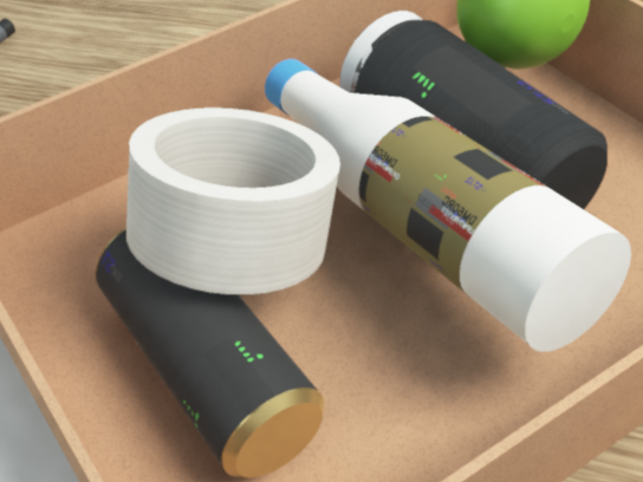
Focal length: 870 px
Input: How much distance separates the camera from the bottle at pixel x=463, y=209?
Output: Roughly 15.2 inches from the viewpoint.
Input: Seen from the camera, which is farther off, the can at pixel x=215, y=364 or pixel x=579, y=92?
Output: Pixel x=579, y=92, it's more distant.
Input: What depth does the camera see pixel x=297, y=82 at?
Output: Estimated at 19.6 inches.
